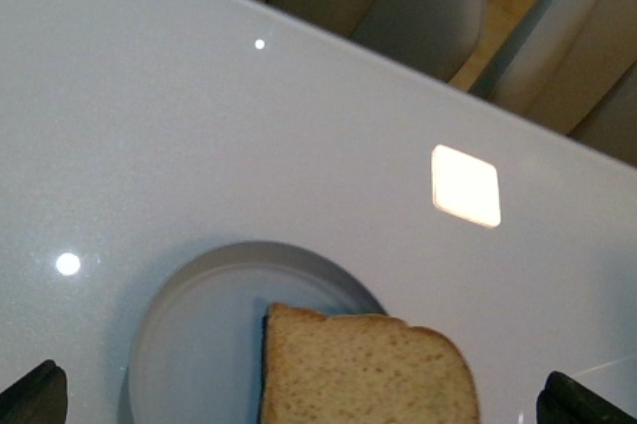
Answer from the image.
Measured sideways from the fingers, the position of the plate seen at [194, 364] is four centimetres to the left.
